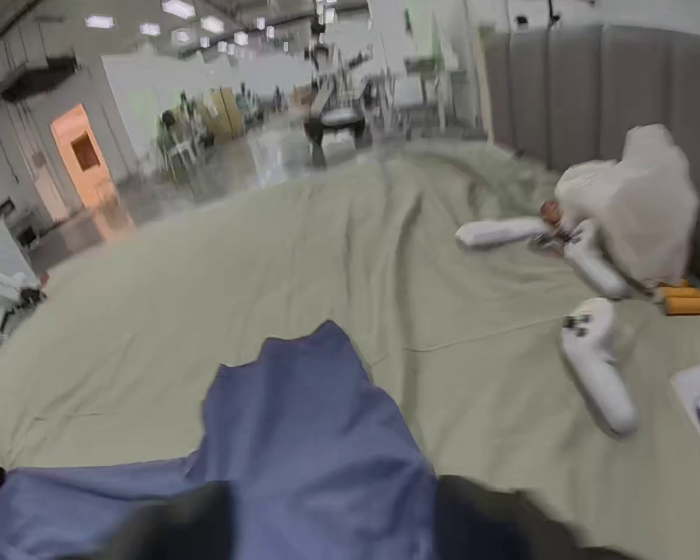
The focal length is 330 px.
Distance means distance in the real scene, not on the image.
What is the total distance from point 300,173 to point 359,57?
171.7 centimetres

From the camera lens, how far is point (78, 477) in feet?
0.781

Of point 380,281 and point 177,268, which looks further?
point 177,268

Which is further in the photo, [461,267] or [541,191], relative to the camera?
[541,191]

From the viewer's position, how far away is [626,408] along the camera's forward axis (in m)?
0.200

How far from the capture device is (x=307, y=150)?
3.863 metres

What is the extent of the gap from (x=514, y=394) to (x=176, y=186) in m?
4.997

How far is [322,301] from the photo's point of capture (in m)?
0.424

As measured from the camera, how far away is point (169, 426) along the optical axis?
29.4cm

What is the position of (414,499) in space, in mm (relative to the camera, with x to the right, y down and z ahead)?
(47, 152, 199)

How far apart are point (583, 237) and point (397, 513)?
1.329 ft

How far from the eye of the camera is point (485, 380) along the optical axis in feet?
0.919

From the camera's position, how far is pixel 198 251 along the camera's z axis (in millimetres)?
659

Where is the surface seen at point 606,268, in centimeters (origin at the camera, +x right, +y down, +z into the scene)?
(32.2, -2.7, 34.4)

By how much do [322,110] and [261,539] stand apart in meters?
4.208

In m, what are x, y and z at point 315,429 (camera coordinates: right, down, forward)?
(-0.029, 0.126, 0.263)

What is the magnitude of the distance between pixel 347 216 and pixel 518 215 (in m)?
0.305

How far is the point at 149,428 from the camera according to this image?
29.5 cm

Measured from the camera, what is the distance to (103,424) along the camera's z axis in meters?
0.306

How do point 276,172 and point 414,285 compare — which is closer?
point 414,285

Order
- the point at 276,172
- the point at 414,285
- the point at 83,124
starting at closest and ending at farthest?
the point at 414,285, the point at 276,172, the point at 83,124

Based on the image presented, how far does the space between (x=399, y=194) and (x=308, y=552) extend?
2.072ft

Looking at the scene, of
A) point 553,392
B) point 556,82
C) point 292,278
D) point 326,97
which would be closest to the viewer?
point 553,392
